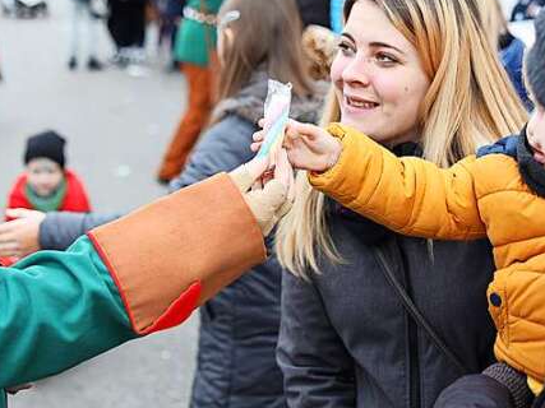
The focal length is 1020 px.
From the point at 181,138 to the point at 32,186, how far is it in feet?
9.36

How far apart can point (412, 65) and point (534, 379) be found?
2.49 feet

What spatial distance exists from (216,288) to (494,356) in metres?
0.68

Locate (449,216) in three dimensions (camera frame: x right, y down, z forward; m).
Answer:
(0.33, 0.02, 1.97)

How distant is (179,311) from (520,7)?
12.5 ft

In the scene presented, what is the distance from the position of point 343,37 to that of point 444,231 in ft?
1.85

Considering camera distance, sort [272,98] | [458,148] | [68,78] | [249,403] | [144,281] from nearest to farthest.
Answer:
[144,281], [272,98], [458,148], [249,403], [68,78]

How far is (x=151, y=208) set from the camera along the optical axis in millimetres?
1650

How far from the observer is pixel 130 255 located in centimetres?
157

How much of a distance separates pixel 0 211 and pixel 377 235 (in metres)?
5.65

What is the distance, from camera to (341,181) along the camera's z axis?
1.90 metres

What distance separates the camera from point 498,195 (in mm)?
1902

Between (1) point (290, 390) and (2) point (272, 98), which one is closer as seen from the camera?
(2) point (272, 98)

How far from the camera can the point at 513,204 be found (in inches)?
74.0

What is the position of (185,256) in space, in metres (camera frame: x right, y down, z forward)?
(-0.14, 0.08, 1.60)

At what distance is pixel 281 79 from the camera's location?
378 cm

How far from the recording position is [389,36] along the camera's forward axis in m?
2.24

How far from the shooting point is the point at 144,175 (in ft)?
27.2

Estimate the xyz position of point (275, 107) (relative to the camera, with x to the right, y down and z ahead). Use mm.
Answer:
(4, -175, 1846)

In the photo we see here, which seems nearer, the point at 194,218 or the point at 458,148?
the point at 194,218

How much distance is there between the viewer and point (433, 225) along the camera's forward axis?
197 centimetres

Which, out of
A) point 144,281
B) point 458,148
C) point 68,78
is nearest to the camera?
point 144,281

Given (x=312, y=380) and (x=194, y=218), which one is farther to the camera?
(x=312, y=380)
